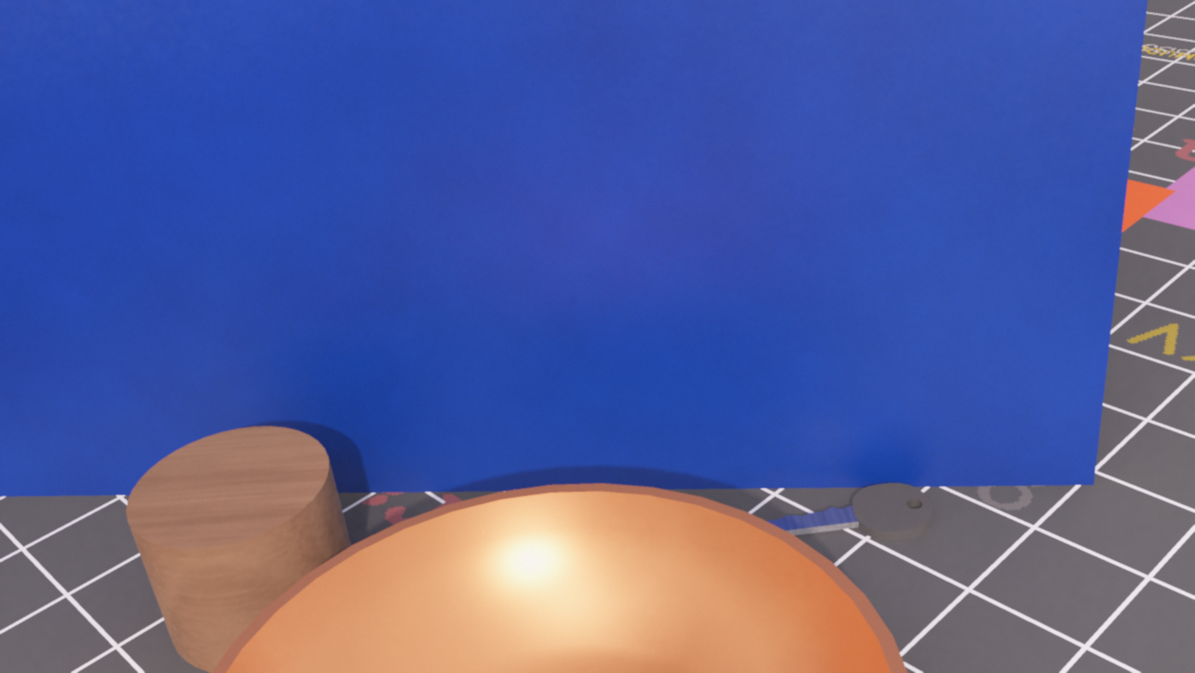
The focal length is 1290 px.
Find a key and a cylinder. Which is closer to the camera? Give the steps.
Key: at (871, 514), depth ≈ 33.1 cm
Cylinder: at (233, 530), depth ≈ 29.4 cm
Compare the depths: 29.4 < 33.1
Answer: cylinder
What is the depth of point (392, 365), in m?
0.343
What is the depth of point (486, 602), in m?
0.296
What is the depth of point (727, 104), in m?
0.294
